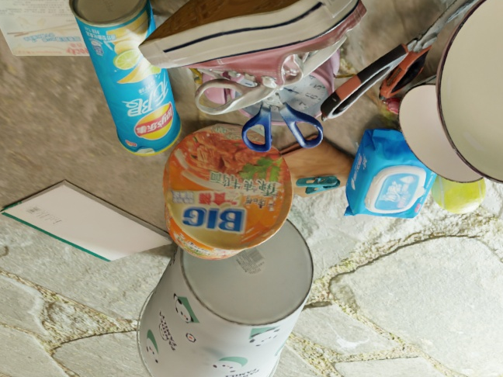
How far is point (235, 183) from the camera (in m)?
0.793
